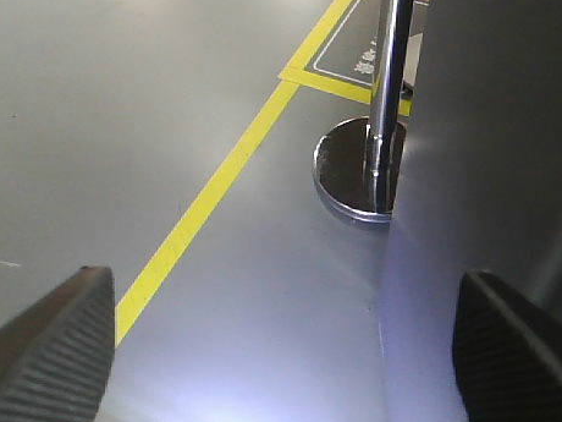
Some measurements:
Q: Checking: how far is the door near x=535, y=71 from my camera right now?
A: Approximately 35 cm.
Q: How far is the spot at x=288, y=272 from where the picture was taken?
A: Approximately 129 cm.
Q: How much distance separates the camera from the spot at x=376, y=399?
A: Approximately 111 cm.
